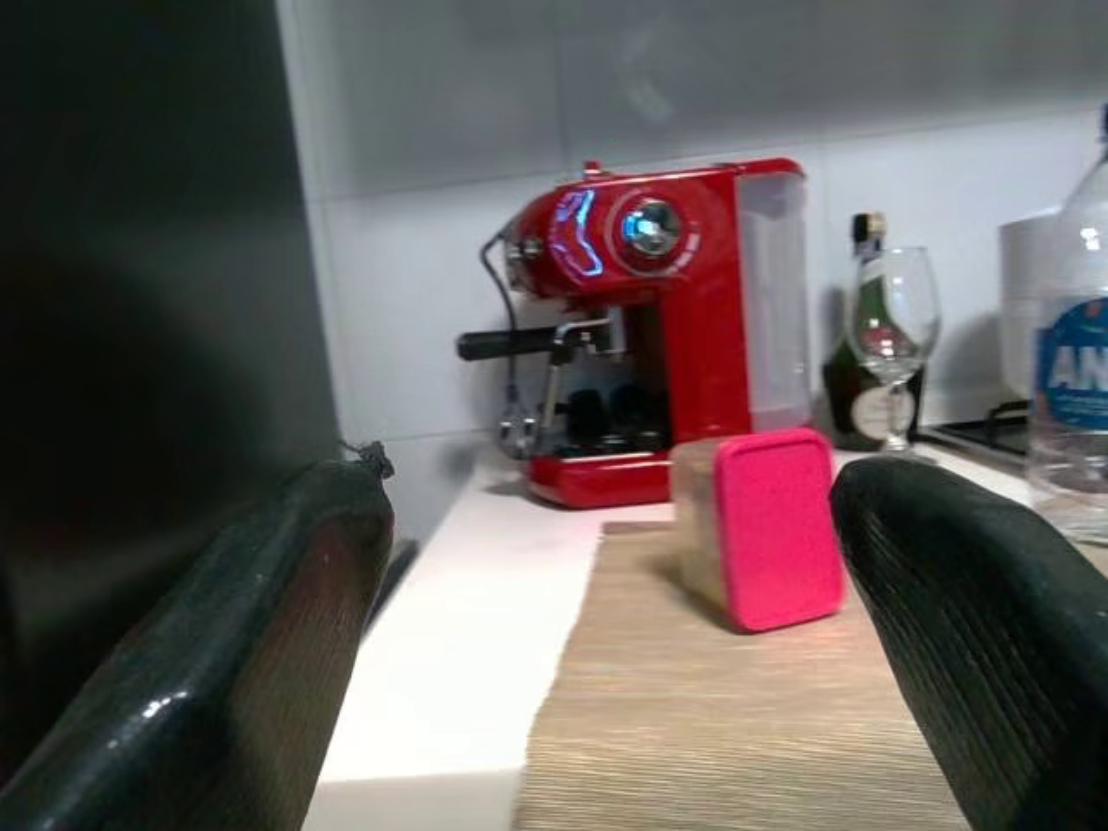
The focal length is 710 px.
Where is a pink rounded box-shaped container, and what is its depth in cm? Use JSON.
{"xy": [764, 528], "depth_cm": 32.6}
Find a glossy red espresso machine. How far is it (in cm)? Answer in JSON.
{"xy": [667, 322], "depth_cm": 57.4}
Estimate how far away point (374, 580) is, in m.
0.09
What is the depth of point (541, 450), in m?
0.64
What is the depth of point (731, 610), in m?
0.33
